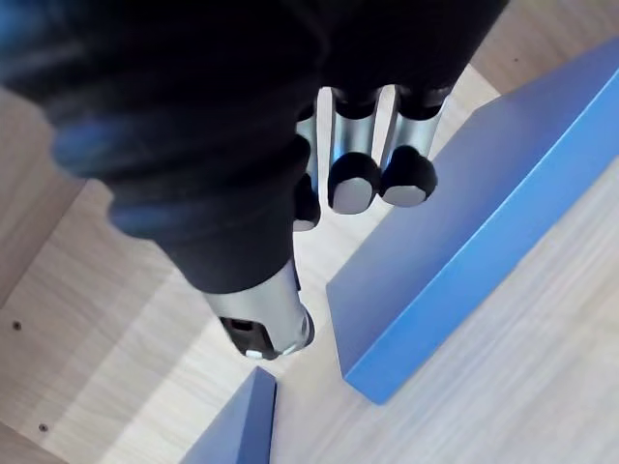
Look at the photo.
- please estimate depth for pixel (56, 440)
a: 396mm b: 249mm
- a
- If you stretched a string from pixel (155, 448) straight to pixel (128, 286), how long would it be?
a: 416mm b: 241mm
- b
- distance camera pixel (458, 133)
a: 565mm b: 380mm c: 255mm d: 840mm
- b
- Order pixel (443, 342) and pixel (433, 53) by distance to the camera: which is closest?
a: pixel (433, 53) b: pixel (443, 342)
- a
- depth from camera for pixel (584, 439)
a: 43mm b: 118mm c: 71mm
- b
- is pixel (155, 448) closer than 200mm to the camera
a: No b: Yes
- a
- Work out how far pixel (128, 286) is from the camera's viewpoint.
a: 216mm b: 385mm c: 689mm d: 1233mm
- b
